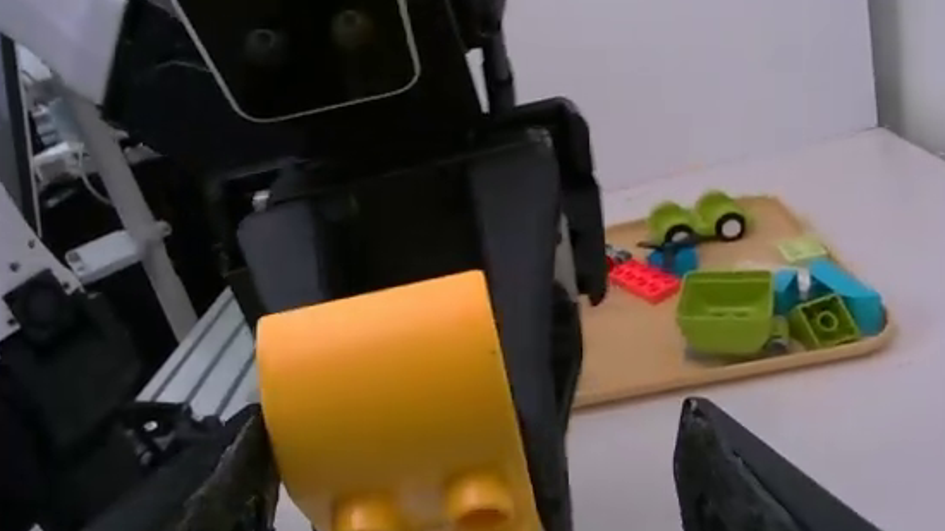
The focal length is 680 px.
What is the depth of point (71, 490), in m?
0.380
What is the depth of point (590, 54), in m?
0.781
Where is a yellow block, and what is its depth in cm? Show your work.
Location: (382, 387)
Endpoints: (278, 465), (515, 413)
Apparent size = √((515 − 278)² + (465 − 413)²) = 243 px
Real size ≈ 3.1 cm
Distance from the camera = focal length × real size ÷ apparent size = 680 × 3.1 ÷ 243 = 8.7 cm
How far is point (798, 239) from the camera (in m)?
0.589
